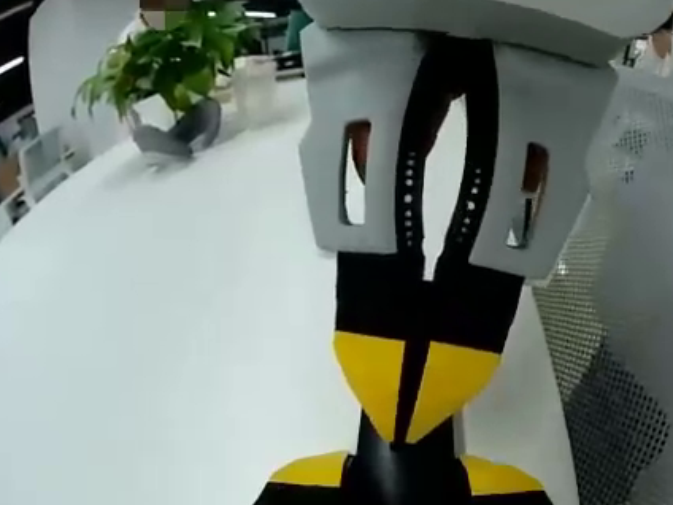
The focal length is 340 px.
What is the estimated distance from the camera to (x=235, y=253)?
260 millimetres

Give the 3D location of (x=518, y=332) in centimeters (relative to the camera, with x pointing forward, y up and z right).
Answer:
(15.8, -4.3, 9.7)

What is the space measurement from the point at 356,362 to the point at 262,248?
17.6 centimetres

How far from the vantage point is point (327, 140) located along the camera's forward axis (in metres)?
0.09

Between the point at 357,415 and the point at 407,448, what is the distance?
3.6 cm

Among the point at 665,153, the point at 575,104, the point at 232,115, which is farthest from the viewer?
the point at 232,115

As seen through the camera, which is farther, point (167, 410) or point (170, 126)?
point (170, 126)

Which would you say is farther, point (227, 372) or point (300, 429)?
point (227, 372)

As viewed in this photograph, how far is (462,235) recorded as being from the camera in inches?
3.39

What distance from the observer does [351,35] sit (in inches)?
2.98

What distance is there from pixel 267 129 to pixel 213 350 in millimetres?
504

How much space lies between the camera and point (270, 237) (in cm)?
27.1

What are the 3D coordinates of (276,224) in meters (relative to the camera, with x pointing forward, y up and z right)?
(0.286, 0.024, -0.052)

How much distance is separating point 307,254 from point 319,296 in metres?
0.05

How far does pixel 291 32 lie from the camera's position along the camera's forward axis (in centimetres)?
147.9

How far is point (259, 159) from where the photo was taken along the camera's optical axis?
1.463 feet

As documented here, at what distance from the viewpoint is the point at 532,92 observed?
67mm

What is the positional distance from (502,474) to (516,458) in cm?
4.6

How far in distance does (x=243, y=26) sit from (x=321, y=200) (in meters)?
0.64

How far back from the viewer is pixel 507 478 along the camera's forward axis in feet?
0.23

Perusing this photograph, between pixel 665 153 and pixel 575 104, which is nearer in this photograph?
pixel 575 104

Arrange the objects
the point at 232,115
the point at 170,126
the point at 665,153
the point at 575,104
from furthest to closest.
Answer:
1. the point at 232,115
2. the point at 170,126
3. the point at 665,153
4. the point at 575,104

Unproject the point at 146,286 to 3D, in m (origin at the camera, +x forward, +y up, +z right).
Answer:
(0.243, -0.022, -0.157)
